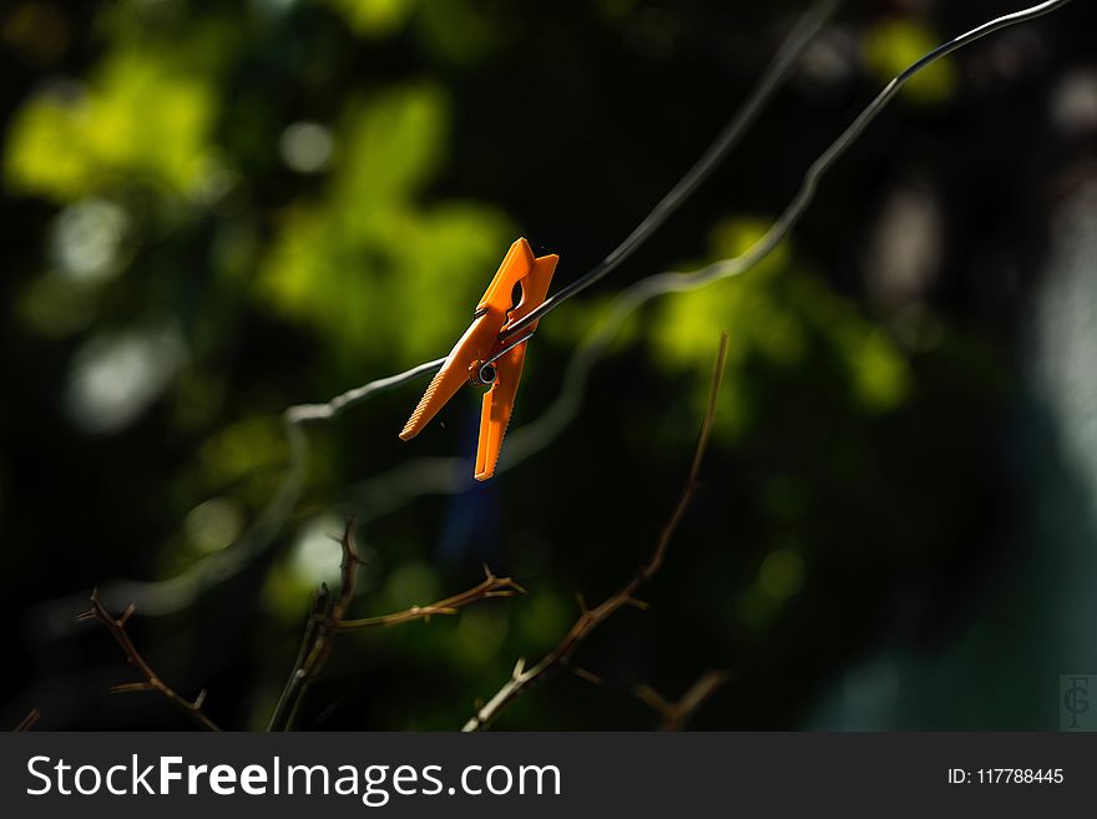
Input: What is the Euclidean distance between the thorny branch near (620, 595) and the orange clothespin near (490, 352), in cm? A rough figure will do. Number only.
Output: 11
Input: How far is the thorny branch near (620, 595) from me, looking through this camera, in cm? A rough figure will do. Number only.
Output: 63
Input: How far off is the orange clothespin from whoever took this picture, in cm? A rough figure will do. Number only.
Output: 57
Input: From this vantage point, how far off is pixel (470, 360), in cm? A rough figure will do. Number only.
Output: 56
